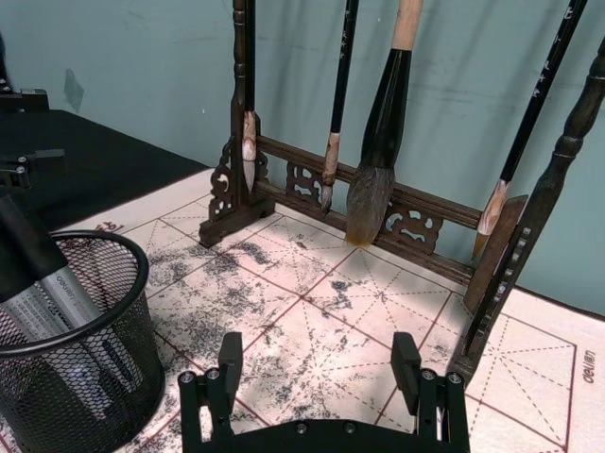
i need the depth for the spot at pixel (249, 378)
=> 254 mm.
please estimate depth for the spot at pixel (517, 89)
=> 311 mm.
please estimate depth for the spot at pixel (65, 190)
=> 447 mm.
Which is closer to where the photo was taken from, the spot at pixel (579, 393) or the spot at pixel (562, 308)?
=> The spot at pixel (579, 393).
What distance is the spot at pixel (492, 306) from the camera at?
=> 242 mm.
